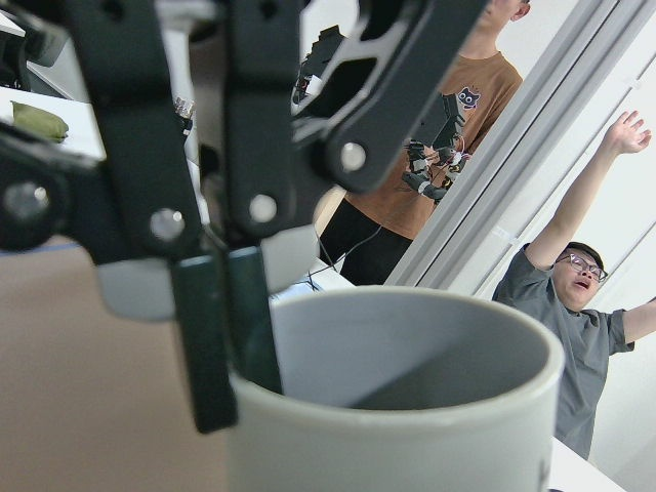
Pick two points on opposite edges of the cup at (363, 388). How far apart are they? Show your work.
Actual size ≈ 7.5 cm
Opposite edges: (234, 388), (557, 388)
Size in the image = 557 − 234 = 323 px
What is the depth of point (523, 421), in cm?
10.1
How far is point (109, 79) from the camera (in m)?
0.076
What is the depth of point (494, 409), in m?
0.097
